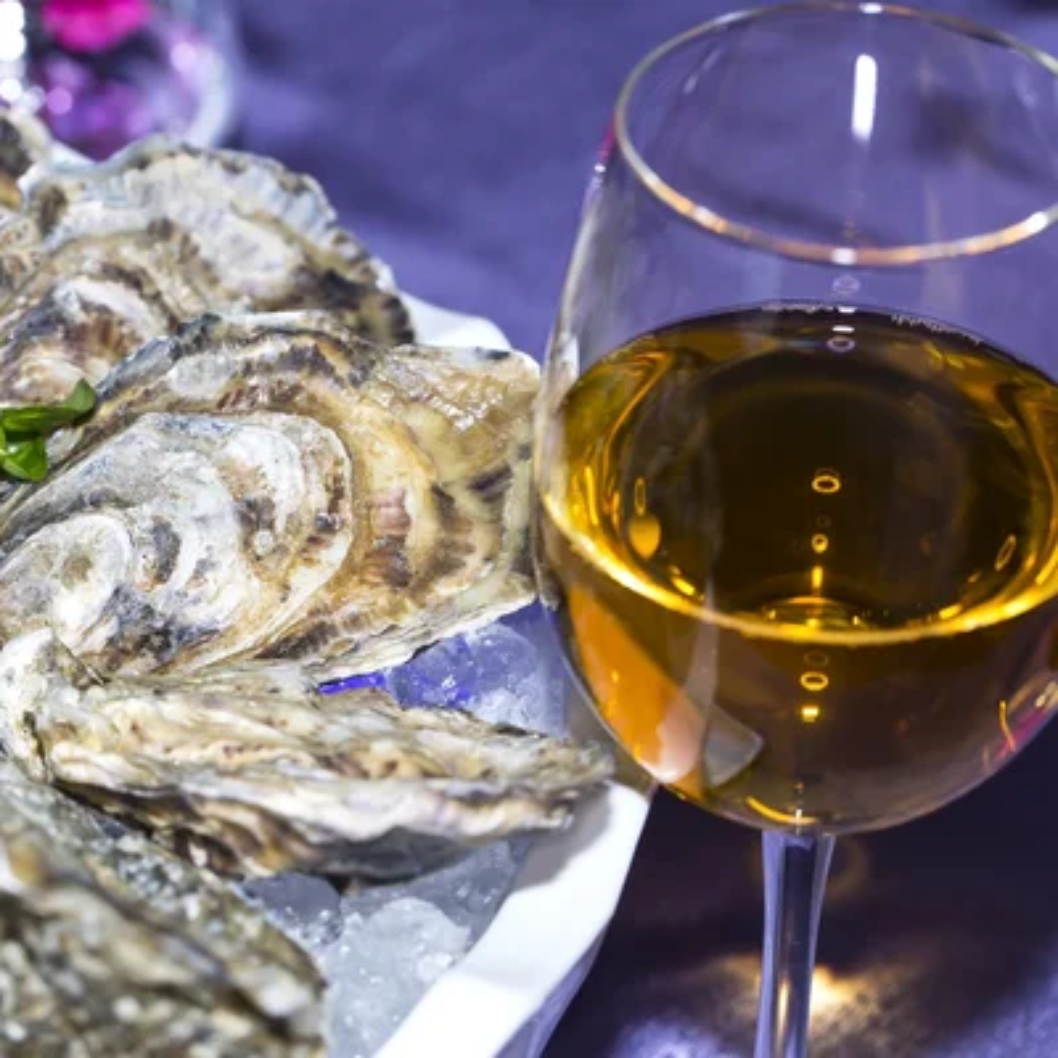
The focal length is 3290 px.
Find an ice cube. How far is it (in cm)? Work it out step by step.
Position in the image: (456, 887)
Edges: (345, 913), (522, 863)
Span in pixels = sqrt((522 - 345)^2 + (913 - 863)^2) = 184 px
True span ≈ 2.6 cm
Distance = focal length * true span / span in pixels = 3290 * 2.6 / 184 = 46.5 cm
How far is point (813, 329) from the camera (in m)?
0.447
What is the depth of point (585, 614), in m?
0.444
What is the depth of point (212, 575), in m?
0.501
